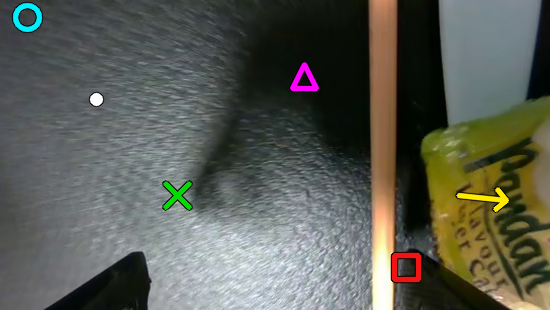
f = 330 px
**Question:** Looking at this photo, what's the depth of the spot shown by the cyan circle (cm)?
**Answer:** 10.4 centimeters.

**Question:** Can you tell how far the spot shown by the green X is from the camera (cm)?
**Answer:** 11.5 centimeters.

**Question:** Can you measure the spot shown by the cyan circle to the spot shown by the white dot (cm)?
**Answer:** 3.2 centimeters.

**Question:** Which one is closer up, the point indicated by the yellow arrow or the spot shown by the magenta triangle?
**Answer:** The point indicated by the yellow arrow.

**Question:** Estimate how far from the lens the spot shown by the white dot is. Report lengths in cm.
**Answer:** 10.9 centimeters.

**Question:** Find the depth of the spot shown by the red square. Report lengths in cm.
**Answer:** 9.5 centimeters.

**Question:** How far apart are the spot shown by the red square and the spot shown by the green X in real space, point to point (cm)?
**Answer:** 7.8 centimeters.

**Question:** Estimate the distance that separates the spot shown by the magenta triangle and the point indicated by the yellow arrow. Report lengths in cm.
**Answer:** 6.0 centimeters.

